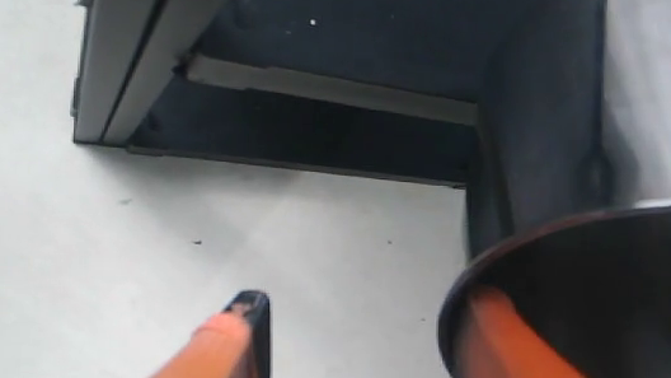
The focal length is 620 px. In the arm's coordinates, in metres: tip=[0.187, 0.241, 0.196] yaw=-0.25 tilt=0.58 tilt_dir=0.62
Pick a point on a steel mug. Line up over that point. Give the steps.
Steel mug: at (628, 93)
Going straight down, the gripper lands at: (196, 258)
Offset right in the picture ≈ 0.039 m
Offset up in the picture ≈ 0.046 m
Picture right, in the arm's axes = (cos(yaw), sin(yaw)) = (cos(-0.25), sin(-0.25)) = (0.969, -0.247)
Picture up, in the arm's axes = (-sin(yaw), cos(yaw)) = (0.247, 0.969)
Move = offset right * picture right + offset up * picture up = 0.039 * (0.969, -0.247) + 0.046 * (0.247, 0.969) = (0.049, 0.035) m
New position = tip + move = (0.187, 0.241) + (0.049, 0.035) = (0.236, 0.276) m
Length of the move = sqrt(0.049^2 + 0.035^2) = 0.060 m
Lined up already (within 0.02 m)? 0.060 >= 0.02, so no
